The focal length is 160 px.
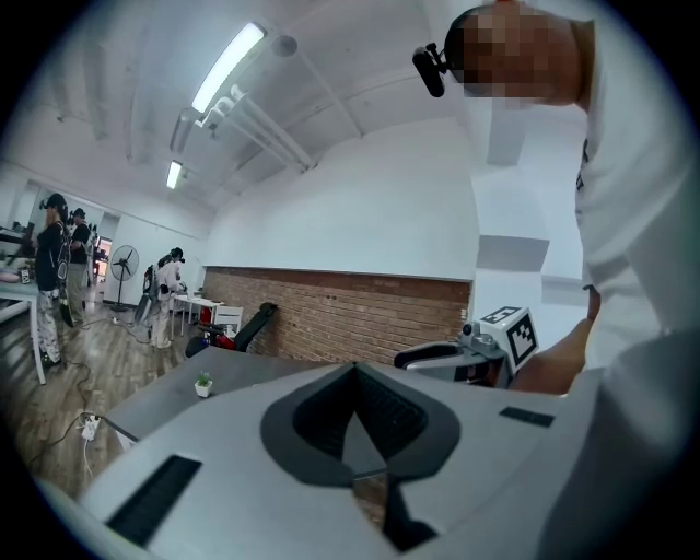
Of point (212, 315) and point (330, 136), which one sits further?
point (212, 315)

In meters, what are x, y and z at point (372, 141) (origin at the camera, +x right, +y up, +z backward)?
(0.227, 1.531, -1.493)

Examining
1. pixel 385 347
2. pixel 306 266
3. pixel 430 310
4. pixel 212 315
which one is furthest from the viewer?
pixel 212 315

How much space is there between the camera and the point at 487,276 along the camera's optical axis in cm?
80.3

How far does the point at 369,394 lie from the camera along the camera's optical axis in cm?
9.0

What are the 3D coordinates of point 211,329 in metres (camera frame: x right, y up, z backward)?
(-1.246, -0.438, -1.182)

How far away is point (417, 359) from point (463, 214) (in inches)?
45.60

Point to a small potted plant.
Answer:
[205,384]

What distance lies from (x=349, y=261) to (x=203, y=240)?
4.875 m

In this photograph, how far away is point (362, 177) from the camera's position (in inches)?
56.83

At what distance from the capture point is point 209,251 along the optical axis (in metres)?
3.416

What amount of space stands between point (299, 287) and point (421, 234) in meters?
1.310

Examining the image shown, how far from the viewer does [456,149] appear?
1.046 meters

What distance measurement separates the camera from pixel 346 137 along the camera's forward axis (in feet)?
5.484

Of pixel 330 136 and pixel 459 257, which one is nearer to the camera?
pixel 459 257

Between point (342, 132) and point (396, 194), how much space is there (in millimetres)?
1242

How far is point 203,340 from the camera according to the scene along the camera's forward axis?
1.369 metres

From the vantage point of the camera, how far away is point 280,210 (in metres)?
1.997
